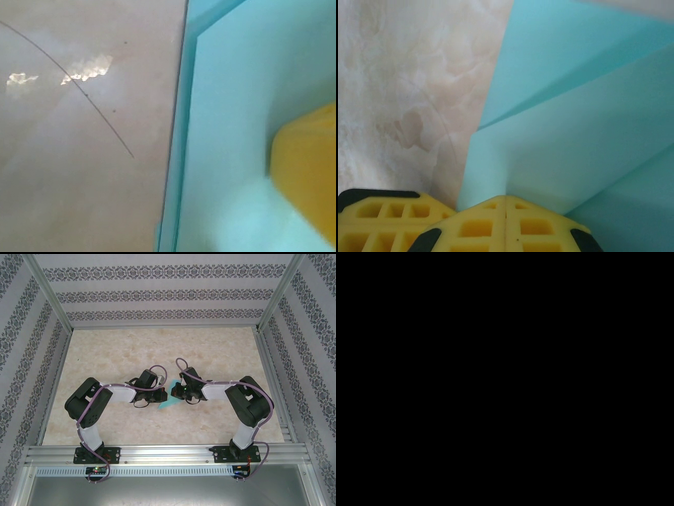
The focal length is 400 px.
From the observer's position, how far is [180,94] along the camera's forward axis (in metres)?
0.09

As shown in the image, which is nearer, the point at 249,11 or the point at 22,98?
the point at 22,98

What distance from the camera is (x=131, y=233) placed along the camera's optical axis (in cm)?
8.1

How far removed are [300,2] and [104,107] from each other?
0.186ft

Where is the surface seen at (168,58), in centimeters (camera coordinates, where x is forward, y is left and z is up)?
(8.3, 0.0, 1.4)

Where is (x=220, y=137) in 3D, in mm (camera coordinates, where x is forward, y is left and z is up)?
(91, -12, -3)

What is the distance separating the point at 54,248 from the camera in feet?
0.24

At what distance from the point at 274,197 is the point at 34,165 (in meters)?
0.06

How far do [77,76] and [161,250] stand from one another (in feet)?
0.13

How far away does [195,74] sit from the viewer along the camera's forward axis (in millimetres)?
86

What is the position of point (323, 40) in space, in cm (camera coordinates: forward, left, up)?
(10.3, -4.2, 2.3)

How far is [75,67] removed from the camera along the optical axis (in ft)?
0.24

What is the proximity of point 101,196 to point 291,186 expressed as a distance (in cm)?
4.2

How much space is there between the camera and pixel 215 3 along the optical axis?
3.42 inches

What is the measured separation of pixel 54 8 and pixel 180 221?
49 millimetres

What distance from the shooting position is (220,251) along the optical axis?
3.66 inches

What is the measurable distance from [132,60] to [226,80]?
0.02 m

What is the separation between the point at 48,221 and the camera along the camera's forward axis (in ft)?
0.24

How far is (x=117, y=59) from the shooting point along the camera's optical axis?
0.255 ft
